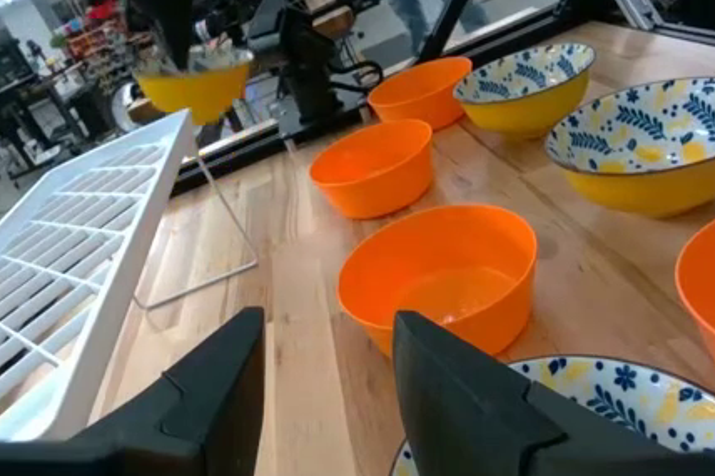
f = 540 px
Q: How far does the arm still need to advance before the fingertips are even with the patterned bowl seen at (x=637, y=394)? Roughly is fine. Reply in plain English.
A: The patterned bowl seen at (x=637, y=394) lies ahead of the gripper tips, along the gripper axis, by 77 mm.
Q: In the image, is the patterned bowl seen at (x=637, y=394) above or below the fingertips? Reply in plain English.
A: In the image, the patterned bowl seen at (x=637, y=394) is below the fingertips.
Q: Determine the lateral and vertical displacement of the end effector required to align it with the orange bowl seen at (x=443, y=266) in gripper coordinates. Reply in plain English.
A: To line the gripper up with the orange bowl seen at (x=443, y=266) in its own frame, it should move 98 mm to the right and 91 mm down.
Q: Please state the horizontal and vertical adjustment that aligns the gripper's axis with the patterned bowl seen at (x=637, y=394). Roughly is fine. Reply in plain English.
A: The in-plane displacement between the gripper axis and the patterned bowl seen at (x=637, y=394) amounts to 123 mm to the right and 69 mm down.
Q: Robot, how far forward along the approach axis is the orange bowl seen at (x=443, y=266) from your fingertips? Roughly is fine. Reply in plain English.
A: The orange bowl seen at (x=443, y=266) lies ahead of the gripper tips, along the gripper axis, by 259 mm.
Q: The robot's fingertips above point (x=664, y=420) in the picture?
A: Yes.
